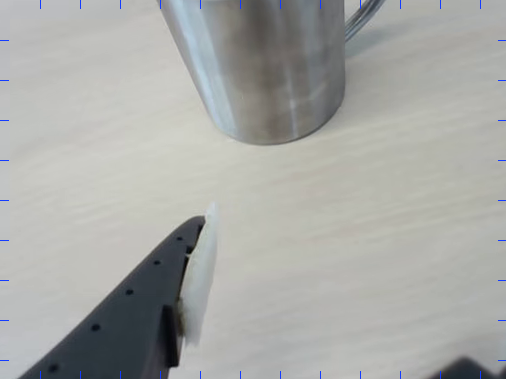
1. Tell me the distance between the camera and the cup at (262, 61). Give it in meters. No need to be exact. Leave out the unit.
0.17
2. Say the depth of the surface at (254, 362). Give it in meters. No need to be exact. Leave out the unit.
0.16
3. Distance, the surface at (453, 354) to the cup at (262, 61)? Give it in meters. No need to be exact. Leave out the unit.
0.17
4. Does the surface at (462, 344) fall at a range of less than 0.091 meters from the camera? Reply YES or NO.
NO.
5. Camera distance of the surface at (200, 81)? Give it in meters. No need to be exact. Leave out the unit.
0.19
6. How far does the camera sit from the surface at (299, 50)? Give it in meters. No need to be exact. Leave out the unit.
0.17
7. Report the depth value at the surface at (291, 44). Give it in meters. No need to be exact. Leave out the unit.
0.16
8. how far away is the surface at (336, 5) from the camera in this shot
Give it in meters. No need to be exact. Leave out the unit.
0.17
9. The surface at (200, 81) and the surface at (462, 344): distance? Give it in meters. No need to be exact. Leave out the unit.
0.19
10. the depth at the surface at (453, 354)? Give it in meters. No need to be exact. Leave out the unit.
0.16
